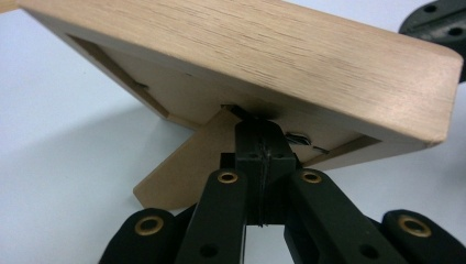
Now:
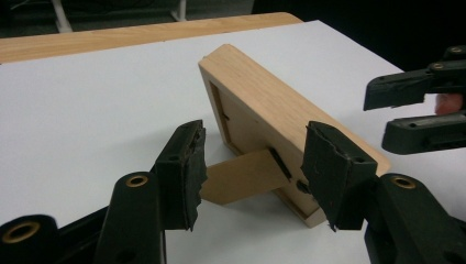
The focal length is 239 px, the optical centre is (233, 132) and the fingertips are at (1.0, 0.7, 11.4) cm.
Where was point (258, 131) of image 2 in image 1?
[200, 87]
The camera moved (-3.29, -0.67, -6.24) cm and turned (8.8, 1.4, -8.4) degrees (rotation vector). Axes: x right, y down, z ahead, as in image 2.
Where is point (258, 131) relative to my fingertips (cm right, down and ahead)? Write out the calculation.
In image 1: (200, 87)
Lens distortion: small
Corrected for the turn = (200, 87) rotated by (-8.8, -1.4, 8.4) degrees = (199, 119)
Shift in x = 199 - 258 = -59 px
Pixels from centre = 199 - 233 = -34 px
Depth = (focal length * move right - pixels from centre * move ahead) / shift = (239 * (-3.29) - (-34) * (-6.24)) / (-59) = (-786.31 - 212.16) / (-59) = -998.47 / (-59) = 16.9 cm
Right of the camera = (x - centre x) * depth / focal length = (258 - 233) * 16.9 / 239 = 1.8 cm
Down from the camera = (y - centre y) * depth / focal length = (131 - 132) * 16.9 / 239 = -0.1 cm
Offset = (right, down, depth) - fingertips = (1.8, -0.1, 16.9) - (1.0, 0.7, 11.4) = (0.8, -0.8, 5.5) cm
Between the fingers? no
